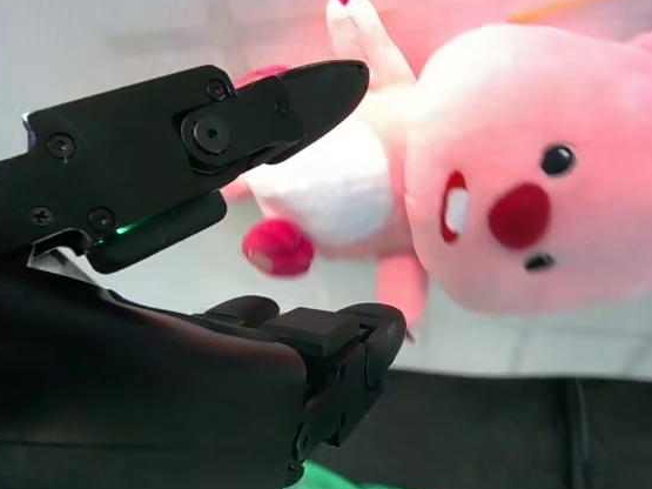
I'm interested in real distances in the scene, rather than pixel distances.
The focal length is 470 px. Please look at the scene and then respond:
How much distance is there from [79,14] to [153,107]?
0.195 metres

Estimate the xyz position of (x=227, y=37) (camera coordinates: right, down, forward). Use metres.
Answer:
(-0.046, -0.097, 0.217)

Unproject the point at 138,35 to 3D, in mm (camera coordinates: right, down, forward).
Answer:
(-92, -102, 226)

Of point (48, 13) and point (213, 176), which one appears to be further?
point (48, 13)

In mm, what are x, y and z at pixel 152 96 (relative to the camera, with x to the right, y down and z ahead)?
(-29, -24, 76)

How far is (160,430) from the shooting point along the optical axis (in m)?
0.063

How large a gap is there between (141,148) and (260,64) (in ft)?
0.546

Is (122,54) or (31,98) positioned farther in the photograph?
(31,98)

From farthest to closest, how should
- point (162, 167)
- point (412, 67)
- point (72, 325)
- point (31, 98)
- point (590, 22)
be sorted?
point (31, 98) > point (412, 67) > point (590, 22) > point (162, 167) > point (72, 325)

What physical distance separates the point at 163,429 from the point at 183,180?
0.041m

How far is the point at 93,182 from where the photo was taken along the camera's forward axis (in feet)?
0.228

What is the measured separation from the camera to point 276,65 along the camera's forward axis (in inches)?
8.81

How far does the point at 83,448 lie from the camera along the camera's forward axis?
0.180ft

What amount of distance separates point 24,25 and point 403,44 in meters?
0.193

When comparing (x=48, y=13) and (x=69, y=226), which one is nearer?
(x=69, y=226)

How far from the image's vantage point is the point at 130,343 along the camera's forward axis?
0.061m

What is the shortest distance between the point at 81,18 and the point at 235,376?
8.92 inches

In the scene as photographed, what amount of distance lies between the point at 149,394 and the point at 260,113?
5.5 cm

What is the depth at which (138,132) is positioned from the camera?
74 millimetres

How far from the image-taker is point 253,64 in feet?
0.741

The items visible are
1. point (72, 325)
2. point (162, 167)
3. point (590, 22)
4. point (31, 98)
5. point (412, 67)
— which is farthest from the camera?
point (31, 98)

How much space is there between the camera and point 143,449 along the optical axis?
0.200ft

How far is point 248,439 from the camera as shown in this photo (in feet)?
0.247
